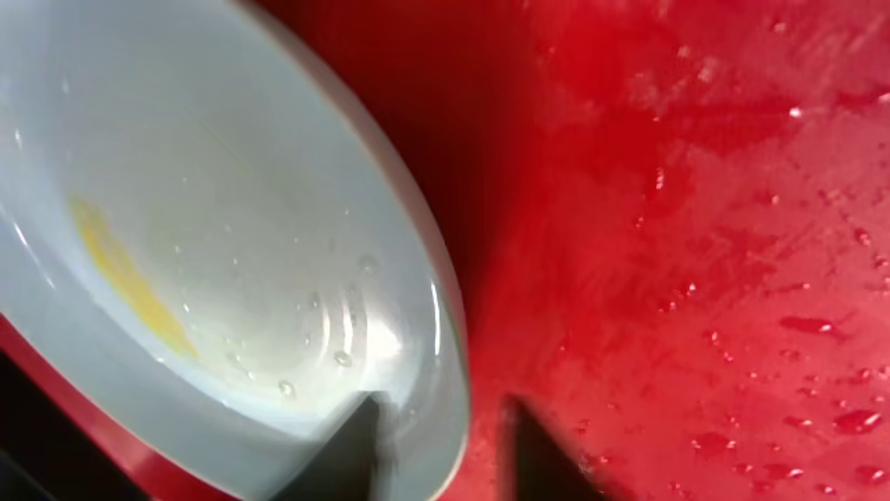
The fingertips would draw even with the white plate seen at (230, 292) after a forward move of 53 mm.
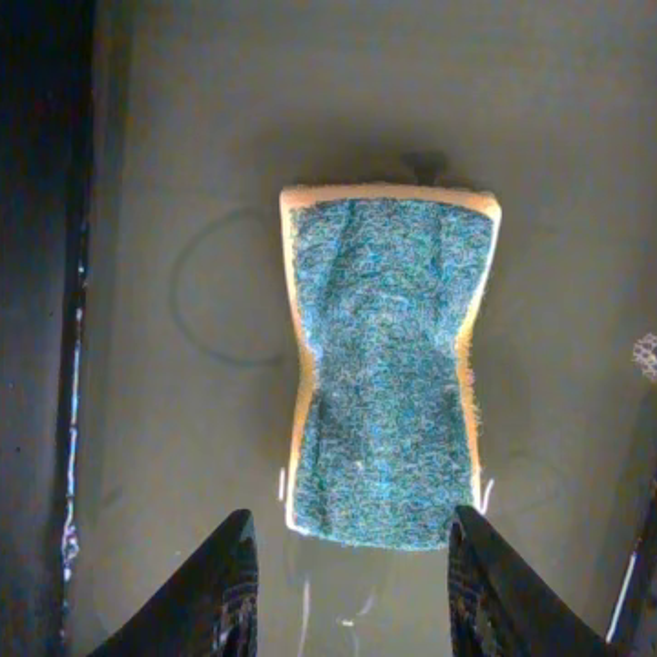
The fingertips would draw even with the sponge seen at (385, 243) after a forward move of 64 mm.
